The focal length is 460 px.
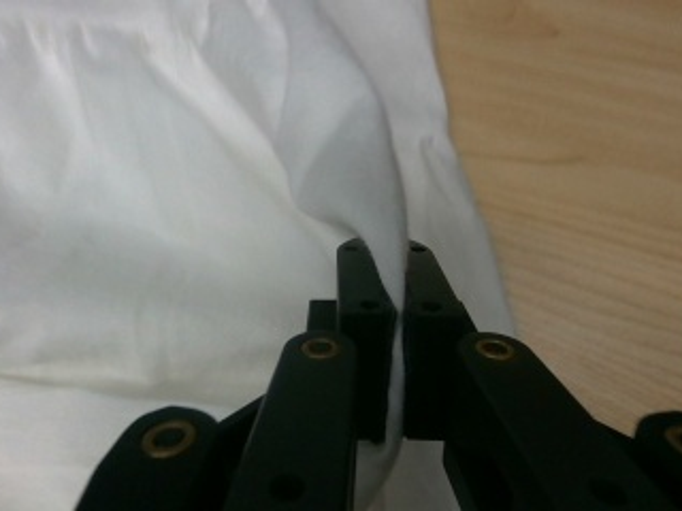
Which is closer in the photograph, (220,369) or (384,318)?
(384,318)

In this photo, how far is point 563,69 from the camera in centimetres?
18.5

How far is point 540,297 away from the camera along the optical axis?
0.474ft

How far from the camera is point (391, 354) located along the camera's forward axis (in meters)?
0.082

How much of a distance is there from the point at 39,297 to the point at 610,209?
7.53 inches

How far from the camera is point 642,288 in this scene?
14.7 centimetres

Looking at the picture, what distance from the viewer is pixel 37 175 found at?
0.551ft

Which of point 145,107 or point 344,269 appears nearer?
point 344,269

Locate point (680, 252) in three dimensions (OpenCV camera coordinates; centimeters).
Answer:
(11.1, -0.1, 15.2)

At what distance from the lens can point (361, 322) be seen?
7.9 centimetres

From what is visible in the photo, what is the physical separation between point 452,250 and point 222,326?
0.243 ft

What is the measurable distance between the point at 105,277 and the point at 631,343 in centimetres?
16.5

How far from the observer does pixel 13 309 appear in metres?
0.145

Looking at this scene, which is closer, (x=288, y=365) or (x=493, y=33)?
(x=288, y=365)

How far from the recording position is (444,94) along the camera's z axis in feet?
0.585

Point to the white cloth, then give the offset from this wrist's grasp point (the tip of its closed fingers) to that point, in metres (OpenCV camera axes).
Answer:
(148, 192), offset (-0.075, -0.031, 0.050)

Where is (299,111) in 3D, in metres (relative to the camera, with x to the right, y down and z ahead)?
(-0.015, -0.051, 0.162)

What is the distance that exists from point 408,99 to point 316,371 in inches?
5.29
